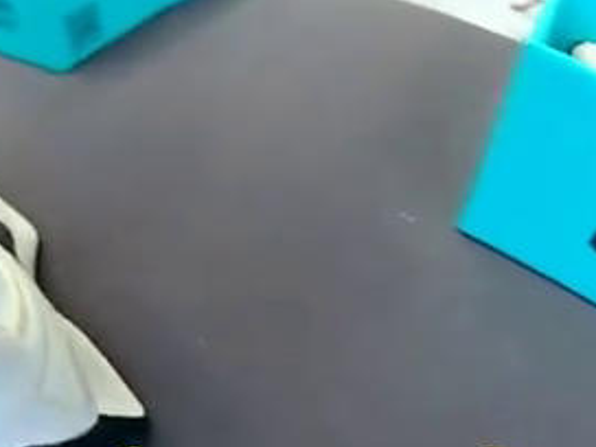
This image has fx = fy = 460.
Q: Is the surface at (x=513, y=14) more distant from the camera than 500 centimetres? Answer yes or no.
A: no
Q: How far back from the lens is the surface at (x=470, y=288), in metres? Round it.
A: It's roughly 0.26 metres from the lens.
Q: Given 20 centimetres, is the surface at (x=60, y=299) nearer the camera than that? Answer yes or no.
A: no
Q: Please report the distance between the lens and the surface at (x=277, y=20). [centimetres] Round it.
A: Its depth is about 48 centimetres.
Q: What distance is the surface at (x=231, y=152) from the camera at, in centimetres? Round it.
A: 33 centimetres from the camera.
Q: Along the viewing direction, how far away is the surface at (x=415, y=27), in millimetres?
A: Roughly 475 millimetres.
